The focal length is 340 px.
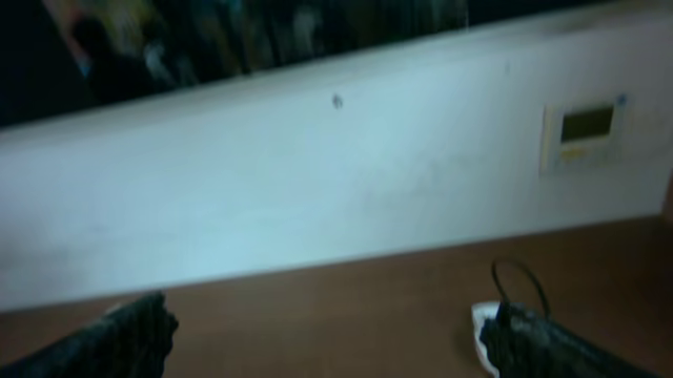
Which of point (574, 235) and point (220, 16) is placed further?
point (574, 235)

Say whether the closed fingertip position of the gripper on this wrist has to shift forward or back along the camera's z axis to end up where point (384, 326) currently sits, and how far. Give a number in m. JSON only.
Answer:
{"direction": "forward", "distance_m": 0.466}

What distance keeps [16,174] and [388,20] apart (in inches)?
29.27

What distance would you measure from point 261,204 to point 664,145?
2.428ft

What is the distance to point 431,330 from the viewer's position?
53.5 cm

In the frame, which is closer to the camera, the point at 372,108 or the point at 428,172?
the point at 372,108

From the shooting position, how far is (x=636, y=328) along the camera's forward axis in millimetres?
475

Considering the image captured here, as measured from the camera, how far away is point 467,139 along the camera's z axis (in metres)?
0.602

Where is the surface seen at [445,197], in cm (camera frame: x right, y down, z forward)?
(21.6, 1.9, 65.8)

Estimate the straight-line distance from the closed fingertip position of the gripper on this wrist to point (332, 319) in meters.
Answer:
0.534

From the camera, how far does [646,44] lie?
52.8 cm

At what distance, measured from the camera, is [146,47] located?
1.835 ft

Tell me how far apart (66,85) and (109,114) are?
3.51 inches

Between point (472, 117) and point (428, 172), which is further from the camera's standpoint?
point (428, 172)

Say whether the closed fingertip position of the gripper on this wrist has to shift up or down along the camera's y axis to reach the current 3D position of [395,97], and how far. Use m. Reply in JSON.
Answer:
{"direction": "up", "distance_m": 0.187}

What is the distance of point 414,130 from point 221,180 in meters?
0.368

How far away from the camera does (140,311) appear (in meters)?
0.081

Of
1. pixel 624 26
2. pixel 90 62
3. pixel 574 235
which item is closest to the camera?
pixel 624 26

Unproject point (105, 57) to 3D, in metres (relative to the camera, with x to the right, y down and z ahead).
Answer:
(-0.382, -0.220, 0.567)

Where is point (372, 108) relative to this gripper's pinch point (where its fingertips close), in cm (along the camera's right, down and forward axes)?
(6.7, -17.0, 48.4)

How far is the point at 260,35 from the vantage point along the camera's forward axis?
21.52 inches

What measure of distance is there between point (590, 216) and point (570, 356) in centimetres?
76.9

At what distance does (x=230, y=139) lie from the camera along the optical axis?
23.94 inches

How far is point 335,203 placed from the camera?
2.182ft

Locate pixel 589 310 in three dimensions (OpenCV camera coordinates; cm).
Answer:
(38.8, 18.6, 51.2)

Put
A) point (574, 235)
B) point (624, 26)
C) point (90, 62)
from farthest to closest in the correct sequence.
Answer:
point (574, 235) > point (90, 62) > point (624, 26)

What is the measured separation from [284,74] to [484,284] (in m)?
0.498
